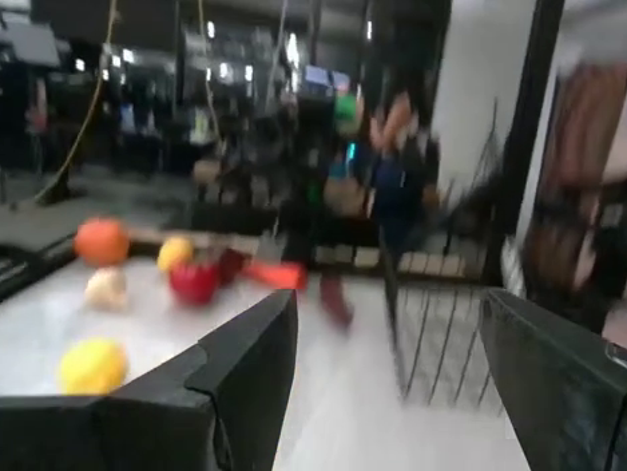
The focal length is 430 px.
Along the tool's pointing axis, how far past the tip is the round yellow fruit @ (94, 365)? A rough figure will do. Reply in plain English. It's 21 cm.
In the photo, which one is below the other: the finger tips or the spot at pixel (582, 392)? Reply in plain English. The spot at pixel (582, 392) appears below the finger tips in the photo.
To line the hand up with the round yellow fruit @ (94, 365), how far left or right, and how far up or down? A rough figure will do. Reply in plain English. 23 cm to the left and 17 cm down, roughly.
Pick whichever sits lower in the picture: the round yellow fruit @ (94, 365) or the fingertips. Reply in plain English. The round yellow fruit @ (94, 365) is lower in the picture.
